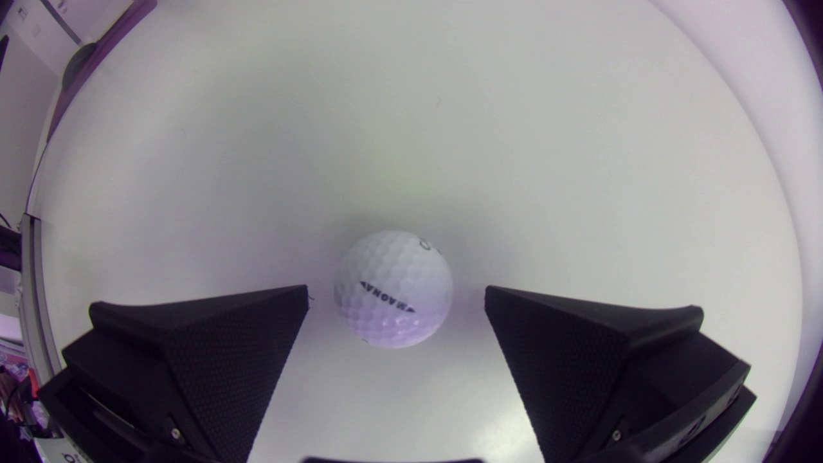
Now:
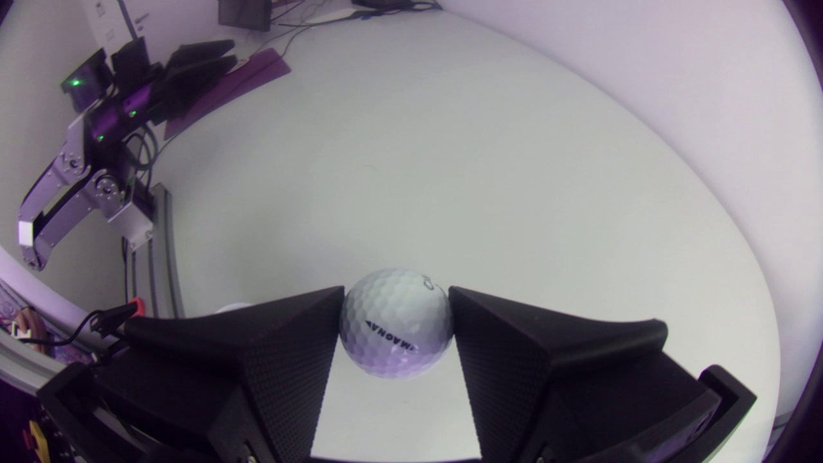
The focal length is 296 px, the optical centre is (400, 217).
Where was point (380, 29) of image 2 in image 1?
out of view
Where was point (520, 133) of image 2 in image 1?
[475, 10]
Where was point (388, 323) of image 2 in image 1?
moved
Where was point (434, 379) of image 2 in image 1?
out of view
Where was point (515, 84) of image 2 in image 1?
out of view
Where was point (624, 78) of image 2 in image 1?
out of view
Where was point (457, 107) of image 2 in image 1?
out of view
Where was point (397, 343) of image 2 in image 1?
moved
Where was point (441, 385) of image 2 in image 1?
out of view
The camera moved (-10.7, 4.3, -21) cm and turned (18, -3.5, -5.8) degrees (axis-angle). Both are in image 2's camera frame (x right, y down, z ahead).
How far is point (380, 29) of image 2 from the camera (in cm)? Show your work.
In image 1: out of view, so can't triangulate
Depth by eye ≈ 70.5 cm
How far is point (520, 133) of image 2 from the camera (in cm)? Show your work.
In image 1: (475, 10)
Lens distortion: too large to triangulate
Depth by eye ≈ 42.2 cm
